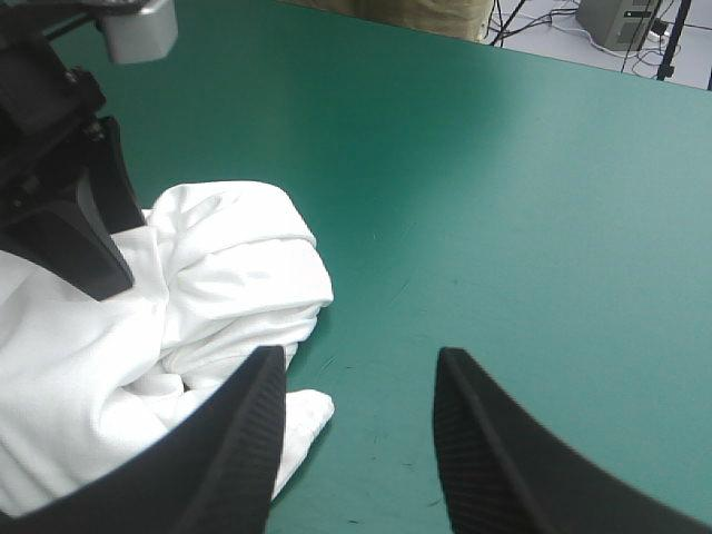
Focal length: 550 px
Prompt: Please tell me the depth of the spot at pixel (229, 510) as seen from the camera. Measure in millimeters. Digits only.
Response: 75

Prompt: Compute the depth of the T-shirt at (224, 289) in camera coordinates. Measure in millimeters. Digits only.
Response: 331

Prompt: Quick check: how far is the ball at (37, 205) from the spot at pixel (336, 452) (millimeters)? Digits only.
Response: not in view

